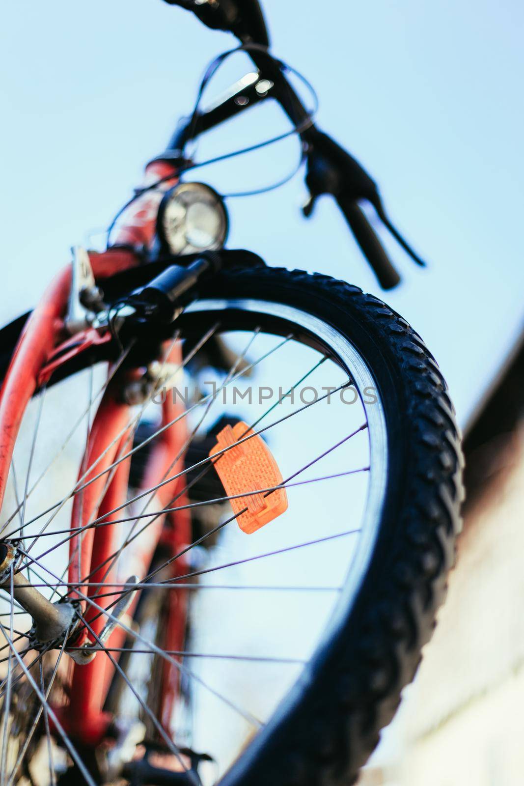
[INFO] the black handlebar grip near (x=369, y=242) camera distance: 76 centimeters
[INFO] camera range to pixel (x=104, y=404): 67 centimeters
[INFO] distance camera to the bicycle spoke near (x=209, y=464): 57 centimeters
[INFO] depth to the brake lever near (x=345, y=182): 76 centimeters
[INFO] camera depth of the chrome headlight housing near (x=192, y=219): 78 centimeters
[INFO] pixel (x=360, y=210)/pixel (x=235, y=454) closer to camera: pixel (x=235, y=454)
